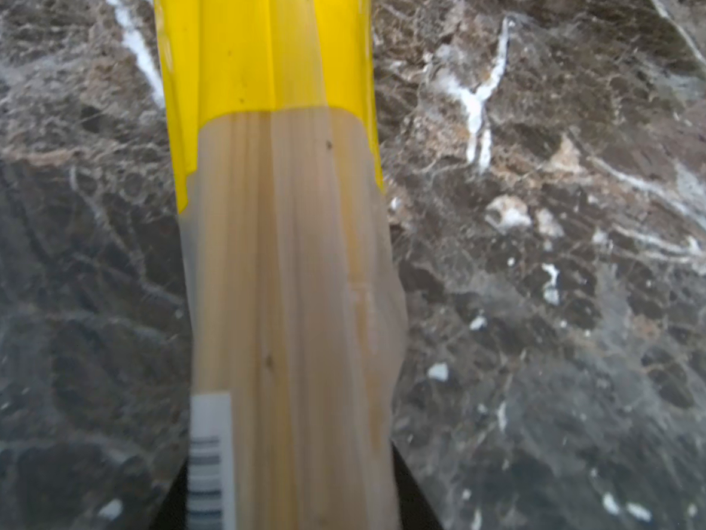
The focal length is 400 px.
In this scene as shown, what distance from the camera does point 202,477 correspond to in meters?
0.062

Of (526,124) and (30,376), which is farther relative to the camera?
(526,124)

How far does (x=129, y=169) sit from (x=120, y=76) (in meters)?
0.033

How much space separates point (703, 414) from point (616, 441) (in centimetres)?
3.5

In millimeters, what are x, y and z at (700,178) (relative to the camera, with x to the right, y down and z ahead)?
(136, -34, 181)

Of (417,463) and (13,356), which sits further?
(417,463)

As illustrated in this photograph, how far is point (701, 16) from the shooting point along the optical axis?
20.8 centimetres

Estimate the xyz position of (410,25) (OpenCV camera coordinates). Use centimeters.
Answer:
(2.3, -9.1, 15.9)

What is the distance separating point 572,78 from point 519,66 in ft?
0.078

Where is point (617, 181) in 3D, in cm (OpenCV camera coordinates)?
(9.9, -3.1, 16.9)

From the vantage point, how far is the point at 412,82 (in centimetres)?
15.3

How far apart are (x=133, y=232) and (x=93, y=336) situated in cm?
2.9

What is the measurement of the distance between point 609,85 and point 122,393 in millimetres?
211

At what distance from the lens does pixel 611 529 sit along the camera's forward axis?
0.137 m

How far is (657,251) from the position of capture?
0.166m

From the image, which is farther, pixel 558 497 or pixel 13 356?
pixel 558 497

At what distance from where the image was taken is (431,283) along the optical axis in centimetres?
13.7

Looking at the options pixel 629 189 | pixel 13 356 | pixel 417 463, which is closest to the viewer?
pixel 13 356

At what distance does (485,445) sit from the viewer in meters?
0.131

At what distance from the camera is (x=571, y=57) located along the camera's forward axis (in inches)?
7.03

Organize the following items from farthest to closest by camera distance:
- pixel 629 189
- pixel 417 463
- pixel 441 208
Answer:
1. pixel 629 189
2. pixel 441 208
3. pixel 417 463

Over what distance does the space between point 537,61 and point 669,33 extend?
0.250ft

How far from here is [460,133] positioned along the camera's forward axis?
0.154 metres
